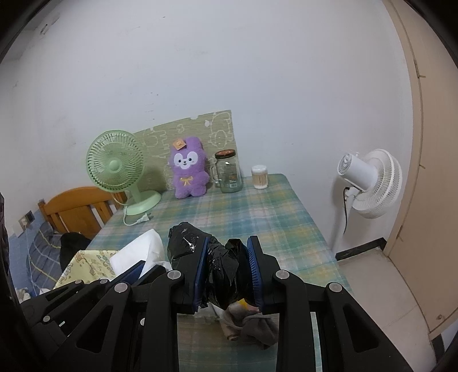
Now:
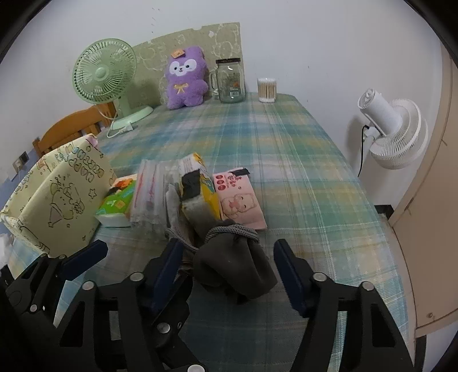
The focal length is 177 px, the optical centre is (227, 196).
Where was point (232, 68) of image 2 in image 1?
[229, 162]
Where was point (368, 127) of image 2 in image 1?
[348, 188]
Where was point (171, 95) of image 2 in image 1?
[178, 186]
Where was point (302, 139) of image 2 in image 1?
[292, 232]
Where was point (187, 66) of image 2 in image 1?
[190, 160]
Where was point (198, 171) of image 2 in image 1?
hidden
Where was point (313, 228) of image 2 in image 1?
hidden
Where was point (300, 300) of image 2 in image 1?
on the gripper
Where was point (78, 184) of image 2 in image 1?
hidden
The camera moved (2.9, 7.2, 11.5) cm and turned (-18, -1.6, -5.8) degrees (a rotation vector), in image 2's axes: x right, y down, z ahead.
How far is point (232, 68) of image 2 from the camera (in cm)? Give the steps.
Match in image 1: (229, 162)
Lens distortion: too large to triangulate
Depth by eye ≈ 39.1 cm
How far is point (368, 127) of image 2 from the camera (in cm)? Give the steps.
Match in image 1: (348, 188)
Lens distortion: too large to triangulate
Depth by eye ≈ 41.3 cm
